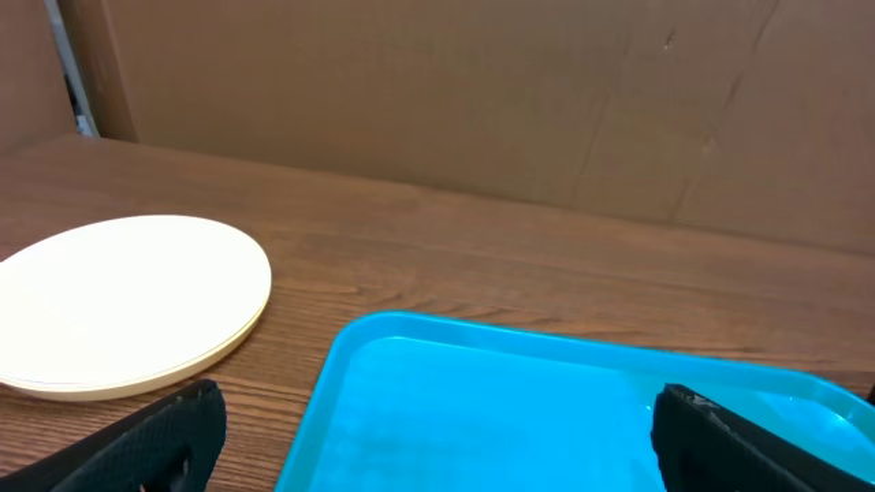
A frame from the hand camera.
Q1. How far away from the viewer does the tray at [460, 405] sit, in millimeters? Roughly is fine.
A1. around 298 mm

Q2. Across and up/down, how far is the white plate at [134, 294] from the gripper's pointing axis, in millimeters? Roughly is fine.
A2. left 238 mm; down 112 mm

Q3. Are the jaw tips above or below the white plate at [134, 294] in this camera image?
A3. below

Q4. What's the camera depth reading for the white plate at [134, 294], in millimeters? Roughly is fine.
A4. around 344 mm

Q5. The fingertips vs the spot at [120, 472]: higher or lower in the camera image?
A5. higher

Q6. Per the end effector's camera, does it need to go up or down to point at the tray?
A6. down

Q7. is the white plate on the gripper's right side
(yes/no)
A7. no

